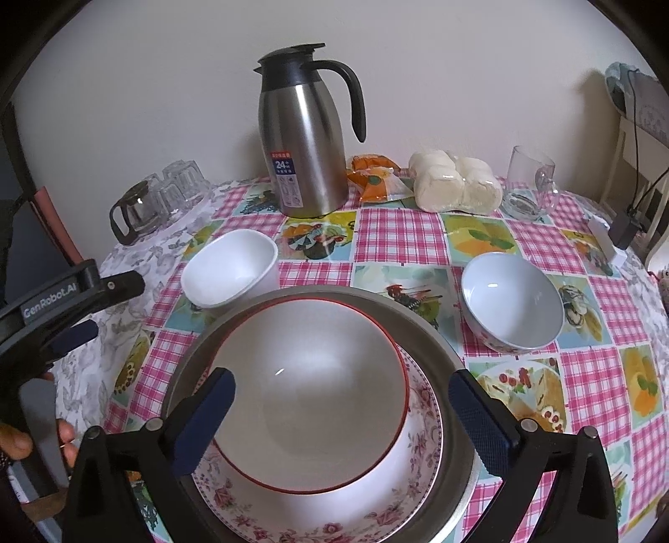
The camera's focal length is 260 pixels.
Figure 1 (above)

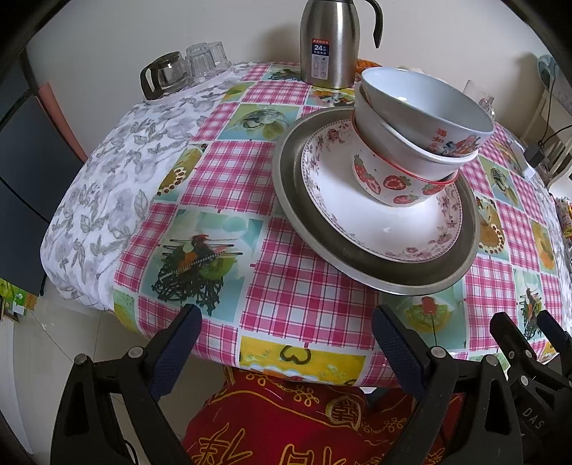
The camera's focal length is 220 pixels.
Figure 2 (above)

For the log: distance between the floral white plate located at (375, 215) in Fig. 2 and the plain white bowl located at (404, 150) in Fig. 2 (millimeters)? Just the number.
83
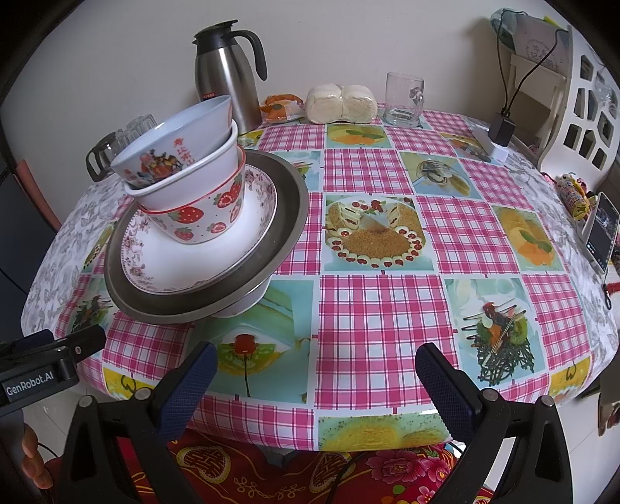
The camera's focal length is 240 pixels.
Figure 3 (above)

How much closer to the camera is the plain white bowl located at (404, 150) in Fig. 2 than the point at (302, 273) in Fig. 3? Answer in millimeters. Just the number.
111
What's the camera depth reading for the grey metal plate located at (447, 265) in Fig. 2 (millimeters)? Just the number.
154
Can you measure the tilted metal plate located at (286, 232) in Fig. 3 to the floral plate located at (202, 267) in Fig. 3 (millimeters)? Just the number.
87
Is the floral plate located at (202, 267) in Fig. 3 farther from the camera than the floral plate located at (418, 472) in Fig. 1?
Yes.
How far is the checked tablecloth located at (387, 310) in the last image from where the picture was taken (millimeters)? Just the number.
206
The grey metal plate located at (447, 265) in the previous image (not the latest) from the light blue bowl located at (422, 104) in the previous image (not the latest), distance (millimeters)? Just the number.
153
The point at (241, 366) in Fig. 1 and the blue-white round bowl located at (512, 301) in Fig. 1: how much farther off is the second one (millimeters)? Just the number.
78
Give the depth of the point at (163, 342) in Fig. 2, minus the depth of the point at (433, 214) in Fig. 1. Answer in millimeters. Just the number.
-298
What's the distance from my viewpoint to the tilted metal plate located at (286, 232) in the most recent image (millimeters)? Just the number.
196
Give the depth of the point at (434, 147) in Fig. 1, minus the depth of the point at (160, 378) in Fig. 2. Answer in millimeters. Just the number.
399
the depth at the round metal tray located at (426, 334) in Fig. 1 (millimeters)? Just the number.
183
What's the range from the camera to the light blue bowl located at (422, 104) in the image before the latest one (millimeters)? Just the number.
146
